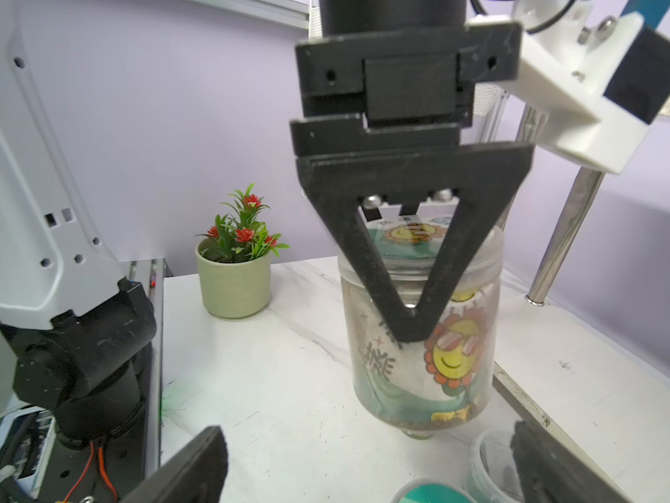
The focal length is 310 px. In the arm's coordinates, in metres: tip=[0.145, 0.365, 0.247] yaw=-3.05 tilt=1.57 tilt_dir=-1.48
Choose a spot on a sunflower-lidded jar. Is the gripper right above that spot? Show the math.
Sunflower-lidded jar: at (423, 384)
Spot straight below the gripper: below the image
Offset right in the image ≈ 0.028 m
Offset up in the image ≈ 0.042 m
Image right, in the arm's axes = (cos(yaw), sin(yaw)) = (cos(-3.05), sin(-3.05)) = (-0.996, -0.091)
Image up, in the arm's axes = (-sin(yaw), cos(yaw)) = (0.091, -0.996)
Move = offset right × image right + offset up × image up = 0.028 × (-0.996, -0.091) + 0.042 × (0.091, -0.996) = (-0.024, -0.044) m
New position = tip + move = (0.145, 0.365) + (-0.024, -0.044) = (0.121, 0.321) m
Distance to move = √((-0.024)² + (-0.044)²) = 0.050 m
Lined up (within 0.02 m)? 0.050 ≥ 0.02, so no
